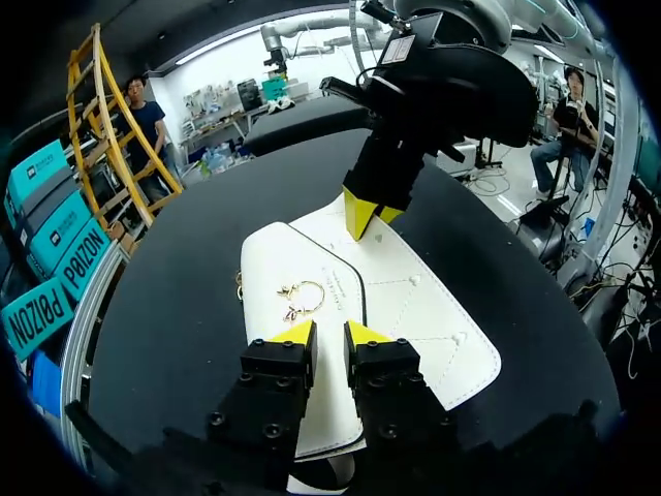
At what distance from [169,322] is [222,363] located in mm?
117

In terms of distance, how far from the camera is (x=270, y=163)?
21.10 inches

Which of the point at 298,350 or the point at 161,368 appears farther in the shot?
the point at 161,368

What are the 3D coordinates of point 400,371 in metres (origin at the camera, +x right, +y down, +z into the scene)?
(0.027, 0.048, 0.072)

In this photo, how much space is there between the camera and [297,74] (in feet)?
11.382

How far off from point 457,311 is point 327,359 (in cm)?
8.3

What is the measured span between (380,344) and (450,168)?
6.176 ft

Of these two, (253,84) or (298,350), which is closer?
(298,350)

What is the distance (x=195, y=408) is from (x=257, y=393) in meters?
0.162

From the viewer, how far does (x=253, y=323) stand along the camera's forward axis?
0.150m

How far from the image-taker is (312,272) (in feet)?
0.548

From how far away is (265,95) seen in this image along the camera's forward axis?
3.598 meters

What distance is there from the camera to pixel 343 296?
0.488ft

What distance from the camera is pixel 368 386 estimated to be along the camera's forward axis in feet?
0.215

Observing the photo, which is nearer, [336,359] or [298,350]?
[298,350]

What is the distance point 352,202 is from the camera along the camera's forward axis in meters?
0.168

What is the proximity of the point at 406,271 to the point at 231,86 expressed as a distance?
5.157m

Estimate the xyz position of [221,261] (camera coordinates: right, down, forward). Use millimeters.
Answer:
(-152, 22, 280)

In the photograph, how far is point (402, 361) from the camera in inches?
2.87

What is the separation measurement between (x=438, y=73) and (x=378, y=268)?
135 mm

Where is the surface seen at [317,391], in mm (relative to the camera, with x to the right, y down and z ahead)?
(-7, 83, 105)

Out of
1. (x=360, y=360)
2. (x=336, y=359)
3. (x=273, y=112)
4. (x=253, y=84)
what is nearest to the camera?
(x=360, y=360)

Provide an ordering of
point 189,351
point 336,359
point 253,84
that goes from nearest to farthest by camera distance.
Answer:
point 336,359
point 189,351
point 253,84
